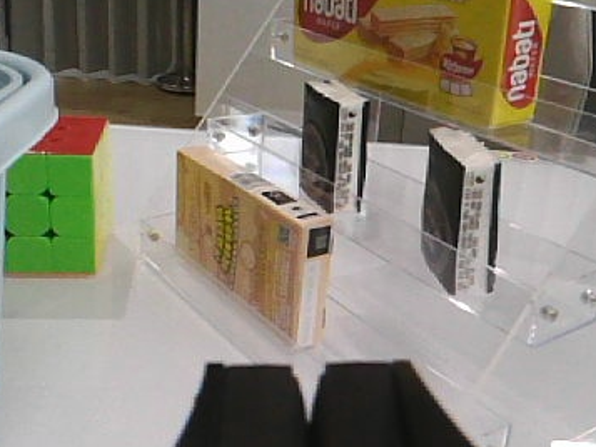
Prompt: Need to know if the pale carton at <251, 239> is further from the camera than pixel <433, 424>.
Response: yes

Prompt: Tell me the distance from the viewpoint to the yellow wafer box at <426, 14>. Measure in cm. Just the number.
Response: 48.3

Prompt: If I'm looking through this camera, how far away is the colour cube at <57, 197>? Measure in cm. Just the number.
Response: 55.2

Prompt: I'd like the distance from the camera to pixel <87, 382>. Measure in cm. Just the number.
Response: 46.4

